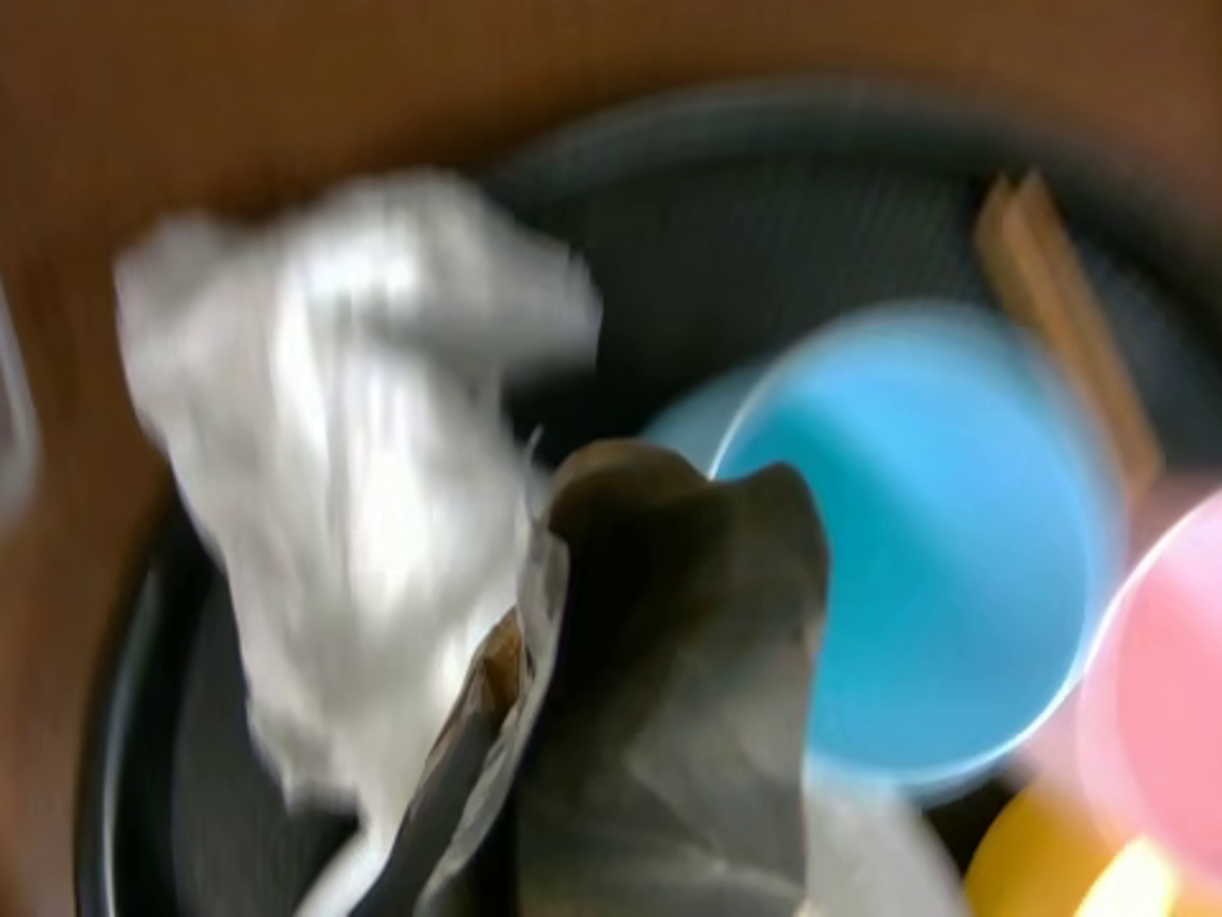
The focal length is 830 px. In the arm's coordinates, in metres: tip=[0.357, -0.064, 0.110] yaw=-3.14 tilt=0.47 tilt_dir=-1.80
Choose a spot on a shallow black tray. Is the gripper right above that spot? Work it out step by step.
Shallow black tray: at (759, 205)
Spot straight below the gripper: (467, 617)
Gap right in the image ≈ 0.079 m
Gap up in the image ≈ 0.103 m
Image right, in the arm's axes = (cos(yaw), sin(yaw)) = (cos(-3.14), sin(-3.14)) = (-1.000, -0.002)
Image up, in the arm's axes = (-sin(yaw), cos(yaw)) = (0.002, -1.000)
Move = gap right * image right + gap up * image up = 0.079 * (-1.000, -0.002) + 0.103 * (0.002, -1.000) = (-0.079, -0.103) m
New position = tip + move = (0.357, -0.064) + (-0.079, -0.103) = (0.278, -0.167) m
Distance to move = sqrt((-0.079)^2 + (-0.103)^2) = 0.130 m
Lined up (within 0.02 m)? 0.130 >= 0.02, so no
